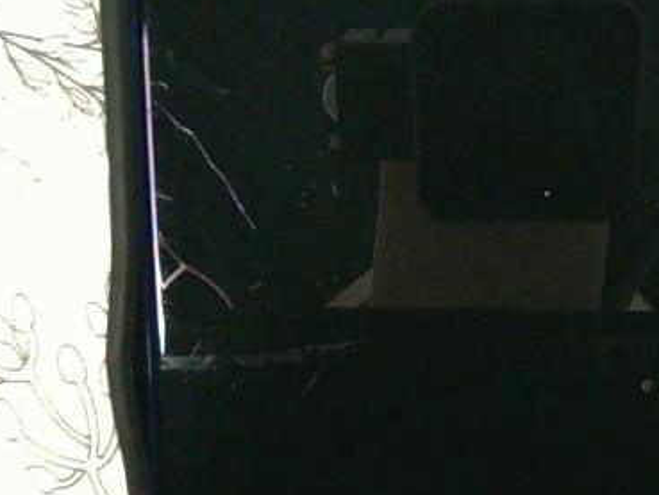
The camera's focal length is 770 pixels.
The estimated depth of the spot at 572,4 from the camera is 0.072 metres.
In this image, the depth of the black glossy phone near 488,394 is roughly 0.080 metres.
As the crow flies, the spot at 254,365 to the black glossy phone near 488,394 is 0.025 metres.
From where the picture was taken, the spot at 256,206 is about 0.082 metres away.
